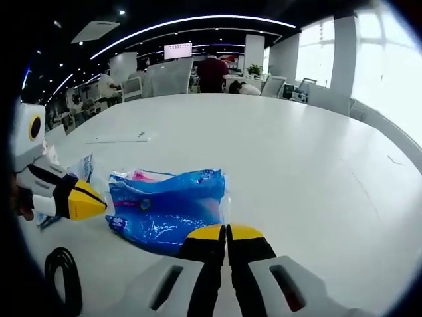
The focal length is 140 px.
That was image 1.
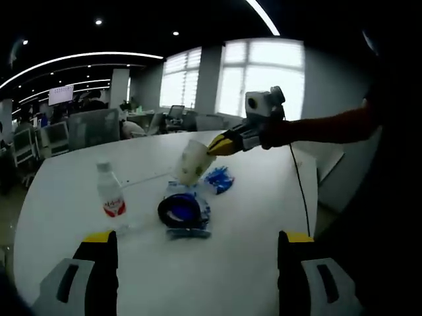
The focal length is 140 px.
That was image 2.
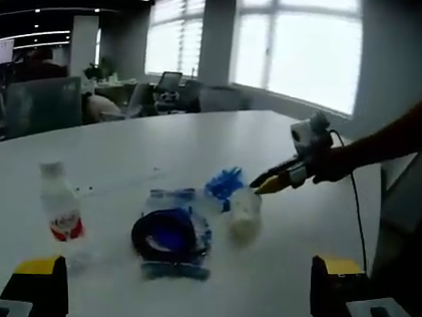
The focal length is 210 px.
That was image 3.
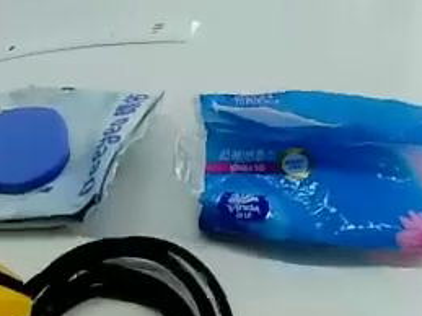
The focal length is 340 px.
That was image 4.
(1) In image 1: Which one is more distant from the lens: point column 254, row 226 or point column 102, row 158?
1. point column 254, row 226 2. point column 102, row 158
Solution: 2. point column 102, row 158
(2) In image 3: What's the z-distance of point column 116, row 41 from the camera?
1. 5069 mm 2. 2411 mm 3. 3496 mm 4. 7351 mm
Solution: 1. 5069 mm
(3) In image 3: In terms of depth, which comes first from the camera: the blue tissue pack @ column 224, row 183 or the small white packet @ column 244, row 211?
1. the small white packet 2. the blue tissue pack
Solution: 1. the small white packet
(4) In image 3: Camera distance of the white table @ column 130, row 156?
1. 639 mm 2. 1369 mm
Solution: 1. 639 mm
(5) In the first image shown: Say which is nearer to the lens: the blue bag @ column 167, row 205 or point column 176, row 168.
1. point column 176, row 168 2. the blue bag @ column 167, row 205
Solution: 2. the blue bag @ column 167, row 205
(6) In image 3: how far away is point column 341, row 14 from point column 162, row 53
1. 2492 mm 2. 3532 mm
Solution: 2. 3532 mm
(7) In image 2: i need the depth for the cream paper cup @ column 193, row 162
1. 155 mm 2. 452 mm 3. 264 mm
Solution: 3. 264 mm
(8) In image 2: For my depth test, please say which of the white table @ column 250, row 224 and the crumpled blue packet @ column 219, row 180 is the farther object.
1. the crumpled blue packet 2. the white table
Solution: 1. the crumpled blue packet
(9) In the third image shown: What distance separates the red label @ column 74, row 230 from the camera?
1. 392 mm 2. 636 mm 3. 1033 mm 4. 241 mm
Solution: 4. 241 mm
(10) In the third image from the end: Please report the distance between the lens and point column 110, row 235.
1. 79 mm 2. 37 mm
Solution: 1. 79 mm
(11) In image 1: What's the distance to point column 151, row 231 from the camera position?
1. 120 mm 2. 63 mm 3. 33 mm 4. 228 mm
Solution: 1. 120 mm
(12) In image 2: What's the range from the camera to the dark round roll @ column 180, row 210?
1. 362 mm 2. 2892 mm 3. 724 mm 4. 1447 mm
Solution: 1. 362 mm
